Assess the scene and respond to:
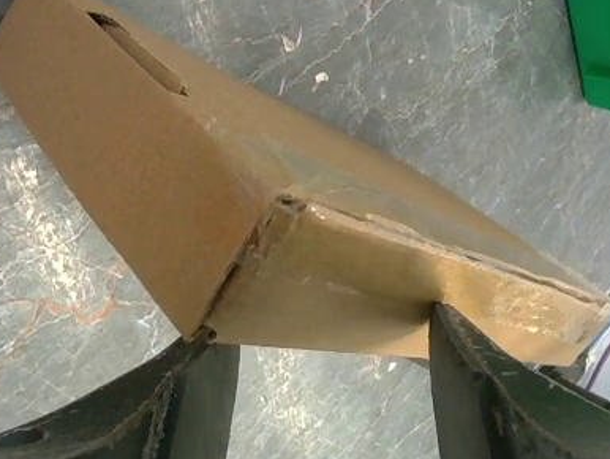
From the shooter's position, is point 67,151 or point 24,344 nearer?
point 67,151

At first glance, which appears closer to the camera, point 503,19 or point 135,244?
point 135,244

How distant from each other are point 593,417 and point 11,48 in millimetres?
169

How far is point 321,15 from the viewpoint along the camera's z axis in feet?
0.88

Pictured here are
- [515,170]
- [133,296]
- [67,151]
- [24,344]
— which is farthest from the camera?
[515,170]

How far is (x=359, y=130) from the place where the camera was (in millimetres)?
308

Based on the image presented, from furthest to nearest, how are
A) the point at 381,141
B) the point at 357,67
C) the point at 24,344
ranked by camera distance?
the point at 381,141 > the point at 357,67 > the point at 24,344

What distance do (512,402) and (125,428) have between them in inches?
2.00

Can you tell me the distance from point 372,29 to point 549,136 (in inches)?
8.86

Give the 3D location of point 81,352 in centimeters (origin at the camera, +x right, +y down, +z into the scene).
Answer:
(-8.5, 4.7, 23.9)

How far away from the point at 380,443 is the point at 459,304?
0.30 metres

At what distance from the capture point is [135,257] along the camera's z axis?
12.0 centimetres

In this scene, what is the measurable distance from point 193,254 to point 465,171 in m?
0.31

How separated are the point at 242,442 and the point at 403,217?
219 millimetres

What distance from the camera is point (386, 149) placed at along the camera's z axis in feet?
1.07

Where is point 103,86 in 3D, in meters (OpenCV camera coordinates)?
(-0.045, -0.032, 0.140)

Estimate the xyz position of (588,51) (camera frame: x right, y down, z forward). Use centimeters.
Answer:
(20.2, -12.7, 43.0)

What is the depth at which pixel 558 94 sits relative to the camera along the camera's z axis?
0.45m

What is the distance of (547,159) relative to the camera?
1.530ft

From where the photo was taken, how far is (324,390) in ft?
1.17

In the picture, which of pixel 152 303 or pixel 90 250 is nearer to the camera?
pixel 90 250

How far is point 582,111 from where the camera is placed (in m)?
0.48

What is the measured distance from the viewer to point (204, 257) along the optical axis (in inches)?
4.31
